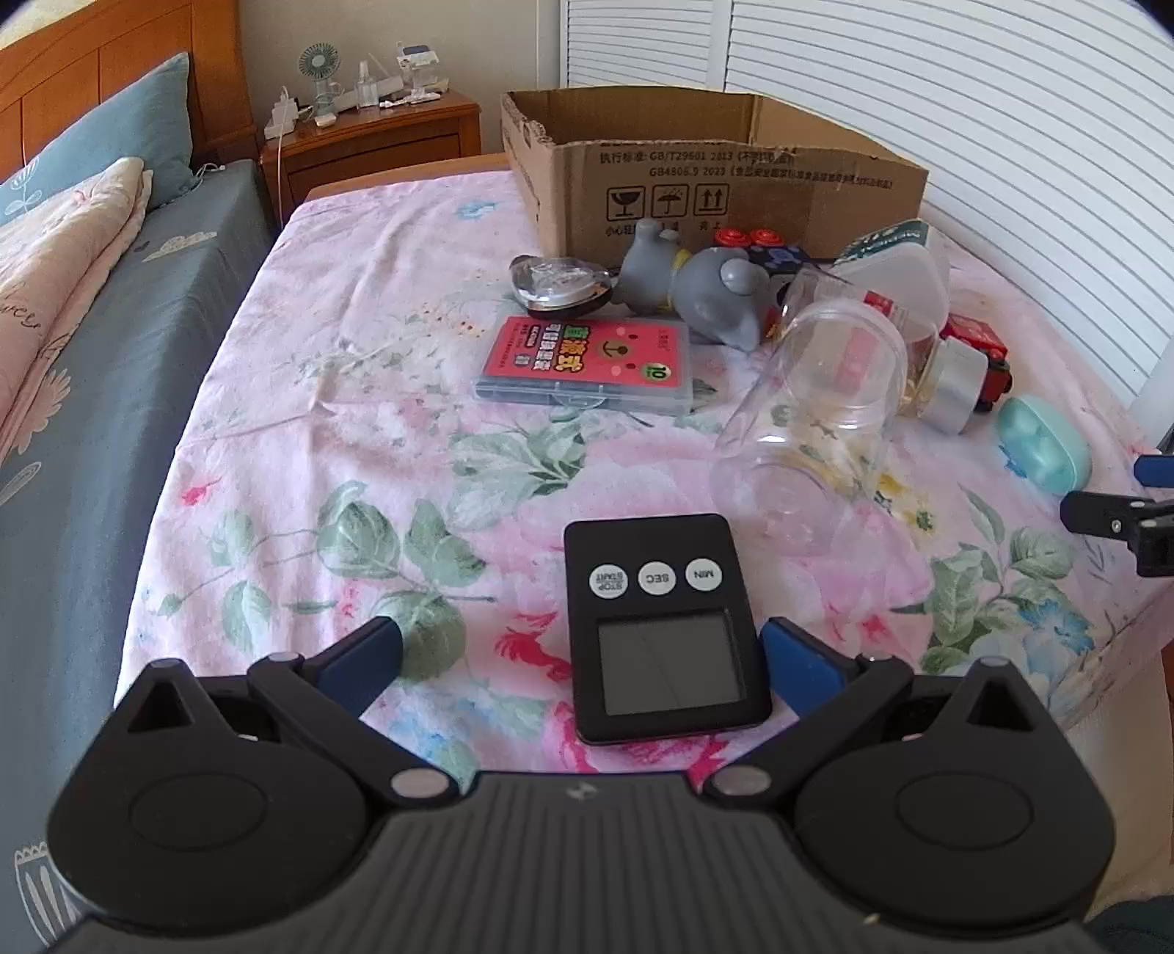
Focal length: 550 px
- I'd like the distance from the camera to the black digital timer.
- 14.6 centimetres, roughly.
- What's the physical length of the red card case?
- Somewhere around 8.3 centimetres.
- The red card case and the nightstand: which is further from the camera?
- The nightstand, I'd say.
- Which is nearer to us in this shot, the grey toy elephant or the open cardboard box?
- The grey toy elephant, I think.
